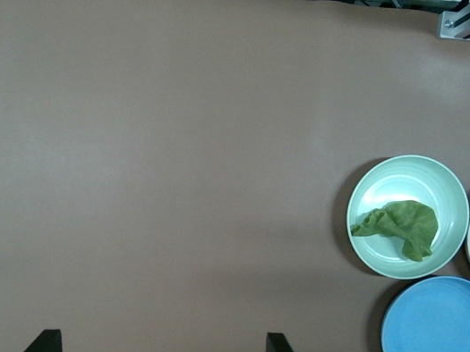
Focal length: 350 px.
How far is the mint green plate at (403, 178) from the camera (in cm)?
56.9
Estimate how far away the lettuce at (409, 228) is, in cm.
59.9
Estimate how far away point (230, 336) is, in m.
0.575
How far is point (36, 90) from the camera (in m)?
0.541
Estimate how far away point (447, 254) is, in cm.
56.4
